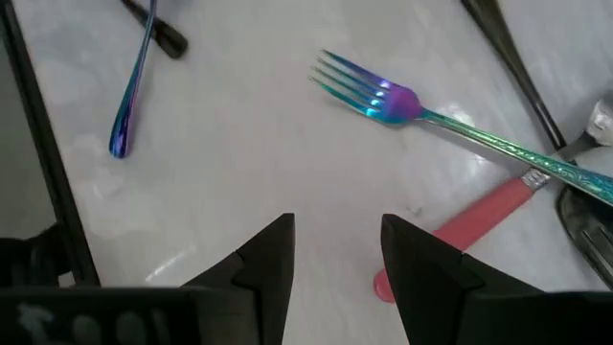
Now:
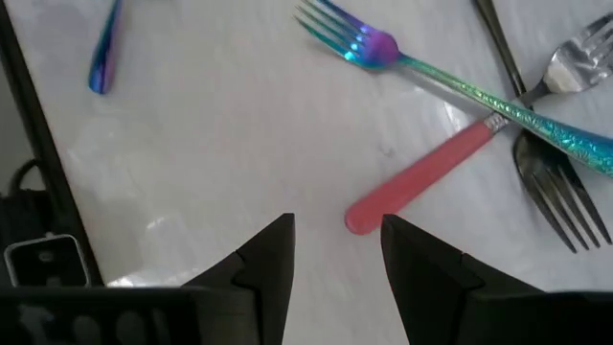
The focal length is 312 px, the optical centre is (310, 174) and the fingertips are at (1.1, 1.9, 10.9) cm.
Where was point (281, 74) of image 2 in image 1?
[299, 133]
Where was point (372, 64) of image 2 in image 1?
[393, 120]
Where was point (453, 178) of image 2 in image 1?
[492, 239]
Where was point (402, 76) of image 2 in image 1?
[426, 131]
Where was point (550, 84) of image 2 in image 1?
[596, 136]
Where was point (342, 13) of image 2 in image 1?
[360, 71]
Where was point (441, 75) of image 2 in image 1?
[468, 130]
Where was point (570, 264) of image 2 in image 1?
out of view
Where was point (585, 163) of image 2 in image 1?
out of view
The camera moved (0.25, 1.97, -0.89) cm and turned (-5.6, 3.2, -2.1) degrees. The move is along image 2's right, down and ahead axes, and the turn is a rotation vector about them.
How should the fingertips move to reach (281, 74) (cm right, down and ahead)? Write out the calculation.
Same point in image 1: (299, 133)
Lens distortion: small
With the camera's turn undone = (299, 133) rotated by (5.6, -3.2, 2.1) degrees = (283, 101)
Parallax in y = 101 - 74 = 27 px
Pixels from centre = 101 - 174 = -73 px
Depth = (focal length * move down - pixels from centre * move ahead) / parallax = (312 * 1.97 - (-73) * (-0.89)) / 27 = (614.64 - 64.97) / 27 = 549.67 / 27 = 20.4 cm
Right of the camera = (x - centre x) * depth / focal length = (281 - 310) * 20.4 / 312 = -1.9 cm
Down from the camera = (y - centre y) * depth / focal length = (74 - 174) * 20.4 / 312 = -6.5 cm
Offset = (right, down, depth) - fingertips = (-1.9, -6.5, 20.4) - (1.1, 1.9, 10.9) = (-3.0, -8.4, 9.5) cm
Between the fingers? no
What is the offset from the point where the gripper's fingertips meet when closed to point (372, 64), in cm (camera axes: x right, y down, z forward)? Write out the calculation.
Same point in image 1: (393, 120)
Lens distortion: small
With the camera's turn undone = (393, 120) rotated by (5.6, -3.2, 2.1) degrees = (379, 92)
Parallax in y = 92 - 64 = 28 px
Pixels from centre = 92 - 174 = -82 px
Depth = (focal length * move down - pixels from centre * move ahead) / parallax = (312 * 1.97 - (-82) * (-0.89)) / 28 = (614.64 - 72.98) / 28 = 541.66 / 28 = 19.3 cm
Right of the camera = (x - centre x) * depth / focal length = (372 - 310) * 19.3 / 312 = 3.8 cm
Down from the camera = (y - centre y) * depth / focal length = (64 - 174) * 19.3 / 312 = -6.8 cm
Offset = (right, down, depth) - fingertips = (3.8, -6.8, 19.3) - (1.1, 1.9, 10.9) = (2.7, -8.7, 8.4) cm
Between the fingers? no
